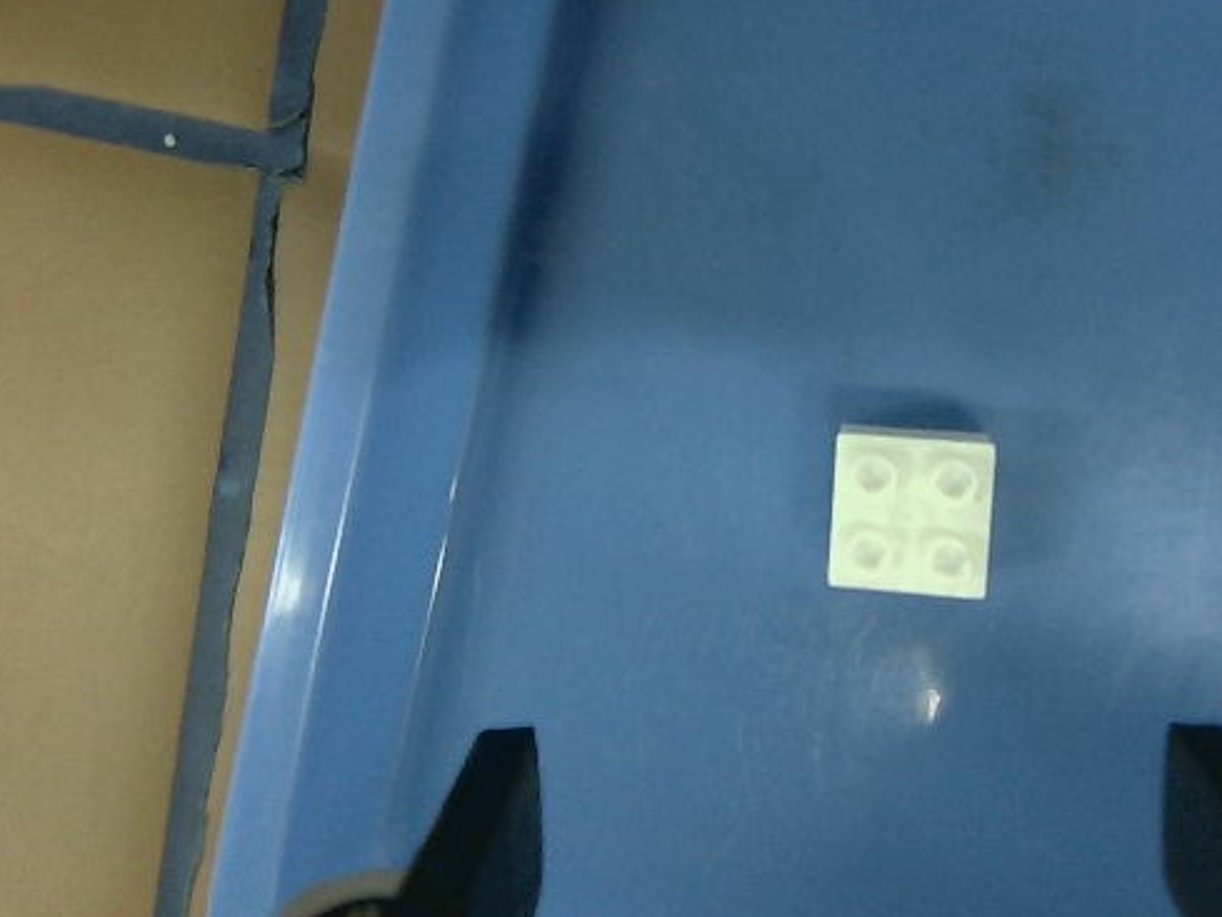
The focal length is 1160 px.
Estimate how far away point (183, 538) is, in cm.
30.4
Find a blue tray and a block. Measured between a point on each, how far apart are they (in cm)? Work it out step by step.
Blue tray: at (993, 88), depth ≈ 26.4 cm
Block: at (908, 520), depth ≈ 25.4 cm
Gap across the image ≈ 9.9 cm
Depth gap = 26.4 - 25.4 = 1.0 cm
Straight-line distance = √(gap across the image² + depth gap²) = √(9.9² + 1.0²) = 10.0 cm
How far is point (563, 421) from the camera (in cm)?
27.9
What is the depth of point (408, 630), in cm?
27.9
